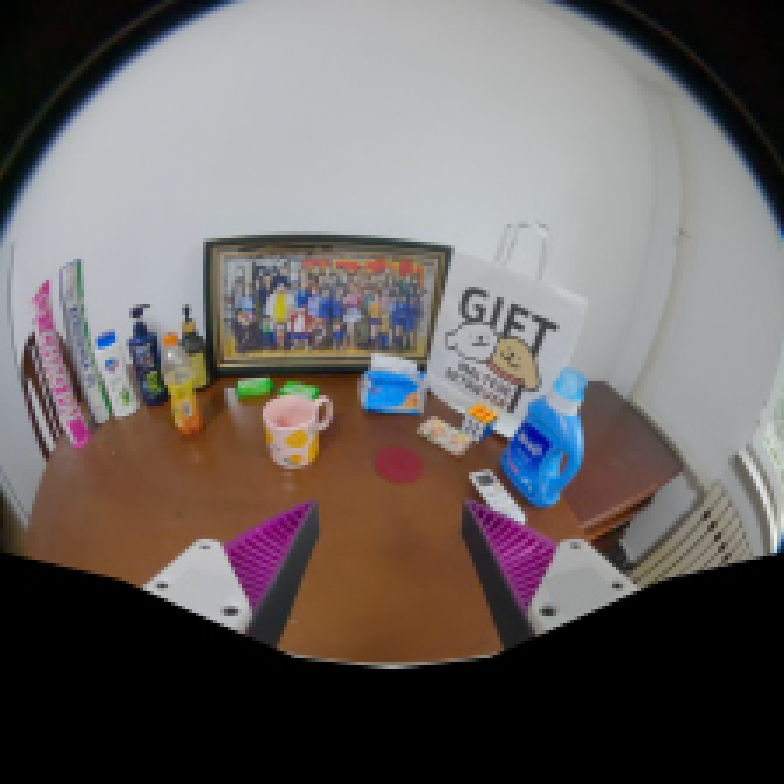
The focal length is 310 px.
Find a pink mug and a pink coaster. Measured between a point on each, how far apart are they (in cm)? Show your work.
Pink mug: pixel (288, 414), depth ≈ 53.5 cm
Pink coaster: pixel (397, 463), depth ≈ 55.9 cm
Difference in the image plane ≈ 21.8 cm
Depth difference = 55.9 - 53.5 = 2.4 cm
Straight-line distance = √(difference in the image plane² + depth difference²) = √(21.8² + 2.4²) = 21.9 cm
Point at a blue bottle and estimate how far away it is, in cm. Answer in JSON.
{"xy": [551, 432], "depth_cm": 45.8}
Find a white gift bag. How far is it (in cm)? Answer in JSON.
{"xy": [502, 337], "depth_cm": 59.8}
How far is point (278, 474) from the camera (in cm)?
49.3
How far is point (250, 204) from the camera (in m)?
0.580
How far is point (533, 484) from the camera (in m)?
0.505
